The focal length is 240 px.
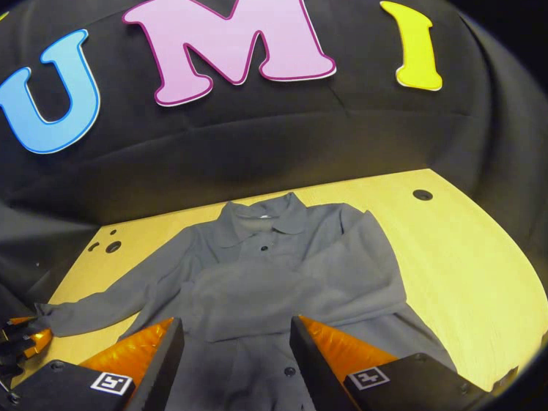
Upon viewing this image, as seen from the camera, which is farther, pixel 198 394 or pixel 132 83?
pixel 132 83

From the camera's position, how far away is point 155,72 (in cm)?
33.0

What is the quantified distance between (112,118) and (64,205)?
13.62 inches

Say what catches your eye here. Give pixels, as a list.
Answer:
- wooden table (476, 275)
- grey collared shirt (271, 261)

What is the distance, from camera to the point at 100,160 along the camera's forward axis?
16.90 inches

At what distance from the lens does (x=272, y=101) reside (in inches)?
16.88

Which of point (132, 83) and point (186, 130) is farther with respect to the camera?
point (186, 130)

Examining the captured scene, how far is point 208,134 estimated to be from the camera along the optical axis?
0.457 metres

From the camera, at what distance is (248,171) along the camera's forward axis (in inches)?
21.83

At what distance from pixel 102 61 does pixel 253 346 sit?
60.0cm

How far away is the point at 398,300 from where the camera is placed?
0.888 ft

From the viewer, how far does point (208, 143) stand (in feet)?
1.553

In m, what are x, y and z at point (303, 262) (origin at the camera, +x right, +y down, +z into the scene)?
(0.053, 0.108, 0.386)

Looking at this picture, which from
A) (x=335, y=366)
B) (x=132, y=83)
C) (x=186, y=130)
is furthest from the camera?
(x=186, y=130)

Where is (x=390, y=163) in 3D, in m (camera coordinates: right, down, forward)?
(0.331, -0.135, 0.597)

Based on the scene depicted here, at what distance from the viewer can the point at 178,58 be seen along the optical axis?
32.2cm

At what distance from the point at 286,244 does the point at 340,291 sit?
176 mm

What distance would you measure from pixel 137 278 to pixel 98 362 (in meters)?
0.402
